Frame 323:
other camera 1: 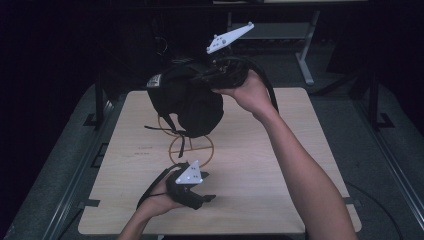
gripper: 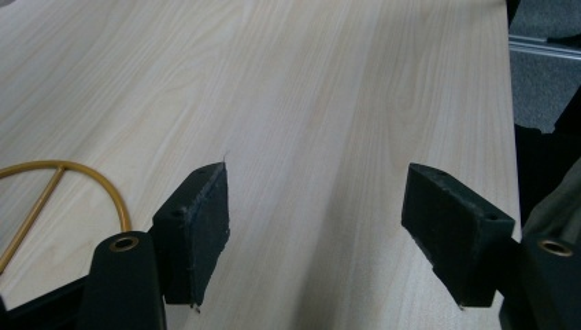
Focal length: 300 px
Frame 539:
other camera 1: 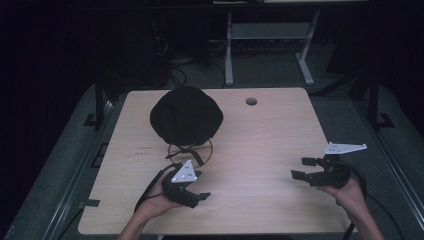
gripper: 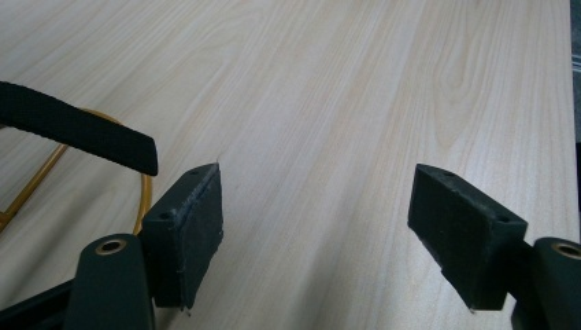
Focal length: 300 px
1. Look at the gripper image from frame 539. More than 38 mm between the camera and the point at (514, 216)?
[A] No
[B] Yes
B
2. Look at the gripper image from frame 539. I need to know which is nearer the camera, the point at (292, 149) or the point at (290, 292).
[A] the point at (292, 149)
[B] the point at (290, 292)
B
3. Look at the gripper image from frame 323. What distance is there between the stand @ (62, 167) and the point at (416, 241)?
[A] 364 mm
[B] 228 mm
B
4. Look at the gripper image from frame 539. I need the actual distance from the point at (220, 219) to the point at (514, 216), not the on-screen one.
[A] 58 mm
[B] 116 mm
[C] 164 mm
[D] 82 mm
D
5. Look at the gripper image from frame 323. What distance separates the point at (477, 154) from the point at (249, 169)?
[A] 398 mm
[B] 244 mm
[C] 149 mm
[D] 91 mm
C
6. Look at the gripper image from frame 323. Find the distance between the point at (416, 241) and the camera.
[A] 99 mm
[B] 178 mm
A
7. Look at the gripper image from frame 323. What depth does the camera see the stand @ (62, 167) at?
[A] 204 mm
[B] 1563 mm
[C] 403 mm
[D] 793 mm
A
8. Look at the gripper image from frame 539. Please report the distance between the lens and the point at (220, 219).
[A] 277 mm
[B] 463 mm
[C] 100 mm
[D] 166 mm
C
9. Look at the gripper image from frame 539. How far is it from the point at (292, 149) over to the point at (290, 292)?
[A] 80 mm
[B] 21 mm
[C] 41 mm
A
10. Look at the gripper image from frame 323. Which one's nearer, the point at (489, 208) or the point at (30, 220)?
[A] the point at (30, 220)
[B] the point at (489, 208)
B
